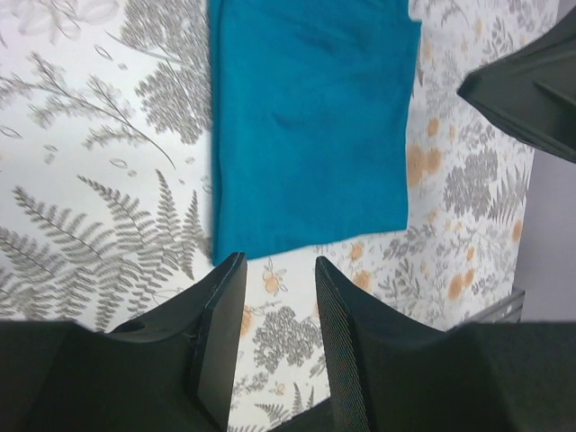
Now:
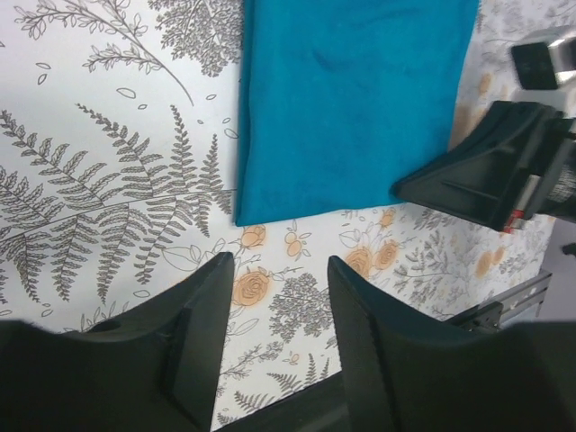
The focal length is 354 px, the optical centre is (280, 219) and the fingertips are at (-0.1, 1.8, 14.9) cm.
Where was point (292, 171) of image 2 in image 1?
[262, 216]
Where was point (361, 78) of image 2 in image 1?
[316, 133]
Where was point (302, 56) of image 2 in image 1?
[263, 118]
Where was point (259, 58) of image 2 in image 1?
[226, 122]
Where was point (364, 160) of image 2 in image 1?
[327, 201]
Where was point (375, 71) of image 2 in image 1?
[328, 126]
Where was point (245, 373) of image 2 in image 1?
[233, 405]
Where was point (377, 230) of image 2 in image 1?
[348, 263]
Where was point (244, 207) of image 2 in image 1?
[220, 250]
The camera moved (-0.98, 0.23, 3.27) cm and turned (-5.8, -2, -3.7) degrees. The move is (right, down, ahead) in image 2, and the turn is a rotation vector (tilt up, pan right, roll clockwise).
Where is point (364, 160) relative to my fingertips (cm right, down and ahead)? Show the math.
Same point in image 1: (327, 201)
Lens distortion: small
Corrected for the turn = (327, 201) rotated by (5.8, 2, 3.7) degrees = (342, 168)
Shift in x = 342 - 364 = -22 px
Pixels from centre = 342 - 280 = 62 px
Depth = (focal length * move right - pixels from centre * move ahead) / shift = (354 * (-0.98) - 62 * 3.27) / (-22) = (-346.92 - 202.74) / (-22) = -549.66 / (-22) = 25.0 cm
Right of the camera = (x - centre x) * depth / focal length = (364 - 280) * 25.0 / 354 = 5.9 cm
Down from the camera = (y - centre y) * depth / focal length = (160 - 219) * 25.0 / 354 = -4.2 cm
Offset = (right, down, depth) - fingertips = (5.9, -4.2, 25.0) - (-0.1, 1.8, 14.9) = (6.0, -6.0, 10.1) cm
Is that point where the fingertips would close? no
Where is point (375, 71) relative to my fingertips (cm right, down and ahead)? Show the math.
Same point in image 1: (328, 126)
Lens distortion: small, but there's too little parallax to triangulate reliably
Depth ≈ 24.4 cm
Right of the camera = (x - centre x) * depth / focal length = (375 - 280) * 24.4 / 354 = 6.5 cm
Down from the camera = (y - centre y) * depth / focal length = (71 - 219) * 24.4 / 354 = -10.2 cm
Offset = (right, down, depth) - fingertips = (6.5, -10.2, 24.4) - (-0.1, 1.8, 14.9) = (6.6, -12.0, 9.5) cm
Is that point where the fingertips would close? no
